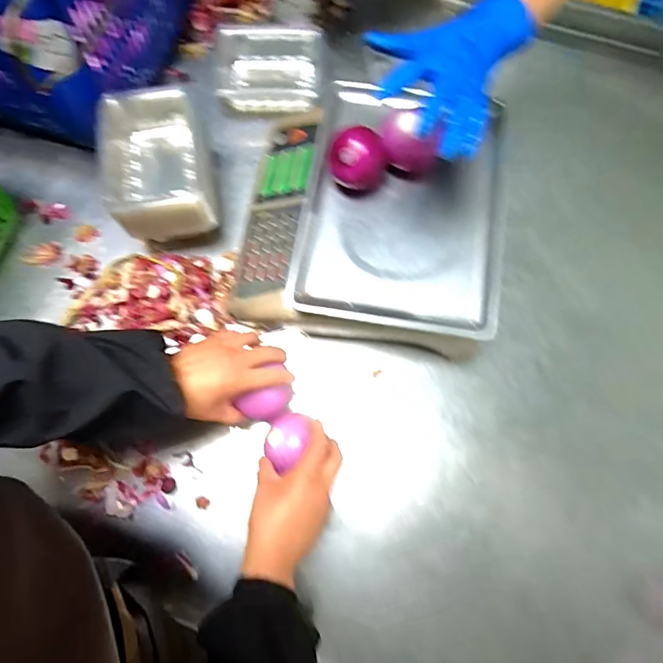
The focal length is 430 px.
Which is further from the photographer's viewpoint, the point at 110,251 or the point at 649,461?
the point at 110,251

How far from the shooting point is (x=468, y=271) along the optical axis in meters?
0.521

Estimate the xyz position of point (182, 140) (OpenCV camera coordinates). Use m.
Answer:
(-0.212, -0.273, 0.605)

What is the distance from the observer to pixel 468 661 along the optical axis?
19.96 inches

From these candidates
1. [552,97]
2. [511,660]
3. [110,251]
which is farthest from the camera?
[552,97]

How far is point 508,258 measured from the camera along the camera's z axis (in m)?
0.639

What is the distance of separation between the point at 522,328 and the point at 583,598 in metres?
0.327

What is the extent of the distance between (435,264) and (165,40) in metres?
0.582

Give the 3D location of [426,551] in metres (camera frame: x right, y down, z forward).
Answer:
(0.115, 0.267, 0.540)

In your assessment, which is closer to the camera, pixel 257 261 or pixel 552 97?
pixel 257 261

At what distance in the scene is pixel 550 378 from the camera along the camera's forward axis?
0.594m

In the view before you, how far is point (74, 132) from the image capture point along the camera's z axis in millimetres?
653

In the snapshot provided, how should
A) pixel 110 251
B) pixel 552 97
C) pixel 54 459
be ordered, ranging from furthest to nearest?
pixel 552 97 → pixel 110 251 → pixel 54 459

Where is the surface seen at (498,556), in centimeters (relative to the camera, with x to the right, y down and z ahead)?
(19.7, 26.5, 52.7)

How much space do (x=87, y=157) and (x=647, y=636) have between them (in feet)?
3.290

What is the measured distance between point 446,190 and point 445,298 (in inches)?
5.26

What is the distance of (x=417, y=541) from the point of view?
547 millimetres

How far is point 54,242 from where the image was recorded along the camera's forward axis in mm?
633

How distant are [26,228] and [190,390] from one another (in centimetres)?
42.8

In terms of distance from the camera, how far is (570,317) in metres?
0.625

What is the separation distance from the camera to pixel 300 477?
0.448m

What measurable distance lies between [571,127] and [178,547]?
2.804ft
